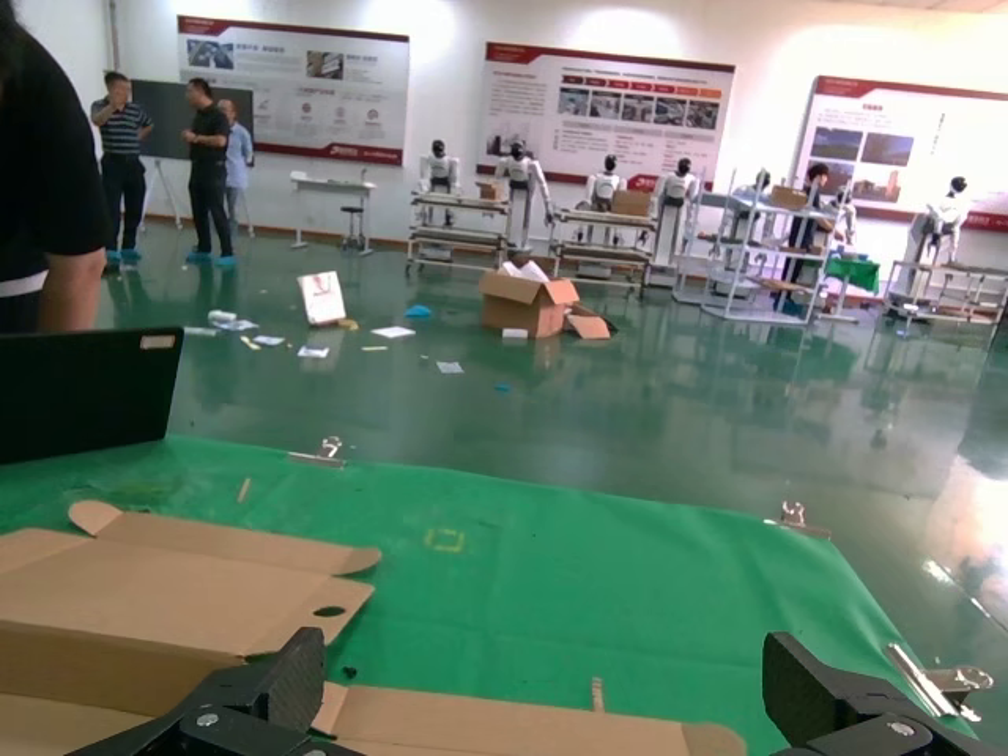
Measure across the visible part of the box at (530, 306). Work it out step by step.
True size ≈ 56.5 cm
Edge pixels: (483, 301), (563, 310)
Size in the image = √((563 − 483)² + (310 − 301)²) = 81 px
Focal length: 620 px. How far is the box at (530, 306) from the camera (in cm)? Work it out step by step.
Depth = focal length × true size ÷ size in the image = 620 × 56.5 ÷ 81 = 432.5 cm
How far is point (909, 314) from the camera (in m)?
5.145
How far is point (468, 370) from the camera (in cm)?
357.0
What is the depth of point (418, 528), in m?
0.656
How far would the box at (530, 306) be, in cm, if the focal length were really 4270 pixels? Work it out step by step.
Depth = focal length × true size ÷ size in the image = 4270 × 56.5 ÷ 81 = 2978.5 cm
